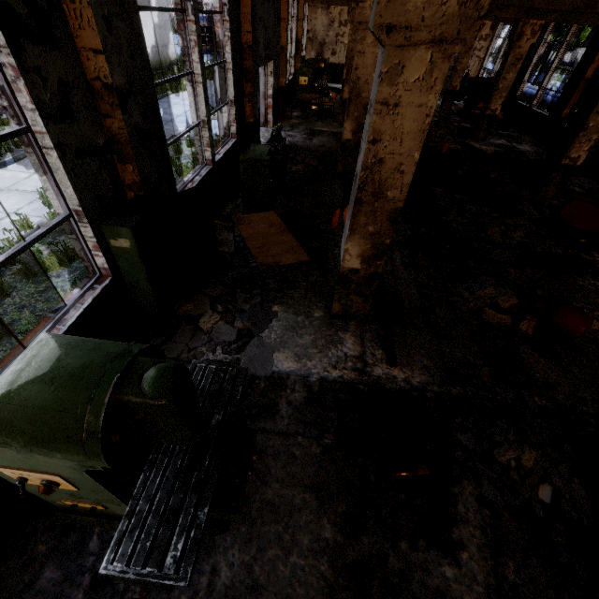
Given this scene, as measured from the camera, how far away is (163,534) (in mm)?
1803

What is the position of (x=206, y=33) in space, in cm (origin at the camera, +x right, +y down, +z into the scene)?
(-907, -2594, 2917)

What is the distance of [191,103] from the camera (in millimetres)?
5562

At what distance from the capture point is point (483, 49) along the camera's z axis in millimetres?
19859

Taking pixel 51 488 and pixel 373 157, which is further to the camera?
pixel 373 157

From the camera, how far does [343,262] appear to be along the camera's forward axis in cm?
397

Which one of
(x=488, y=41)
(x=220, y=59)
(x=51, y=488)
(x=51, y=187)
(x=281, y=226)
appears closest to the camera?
(x=51, y=488)

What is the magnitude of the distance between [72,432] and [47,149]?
2519mm

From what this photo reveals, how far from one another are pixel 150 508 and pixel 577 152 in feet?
38.2

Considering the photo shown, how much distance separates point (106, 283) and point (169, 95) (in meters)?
16.6

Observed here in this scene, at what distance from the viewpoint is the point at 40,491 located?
6.17 feet

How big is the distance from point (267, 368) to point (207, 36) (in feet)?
121

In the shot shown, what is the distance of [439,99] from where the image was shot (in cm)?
2033

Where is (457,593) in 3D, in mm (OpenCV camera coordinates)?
(1335, 2492, 2535)

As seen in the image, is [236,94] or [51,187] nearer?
[51,187]

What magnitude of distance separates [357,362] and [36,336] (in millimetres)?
3610

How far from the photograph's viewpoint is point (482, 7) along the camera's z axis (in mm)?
2264

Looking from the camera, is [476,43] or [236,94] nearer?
[236,94]

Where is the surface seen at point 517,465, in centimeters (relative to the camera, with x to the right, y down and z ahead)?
(239, 182, 329)

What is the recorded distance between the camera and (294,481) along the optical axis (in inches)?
120

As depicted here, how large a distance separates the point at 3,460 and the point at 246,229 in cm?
394

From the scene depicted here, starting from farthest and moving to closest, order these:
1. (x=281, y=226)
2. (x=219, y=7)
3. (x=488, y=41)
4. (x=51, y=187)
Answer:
(x=488, y=41) → (x=219, y=7) → (x=281, y=226) → (x=51, y=187)

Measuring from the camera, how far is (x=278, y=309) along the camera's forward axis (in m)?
4.82
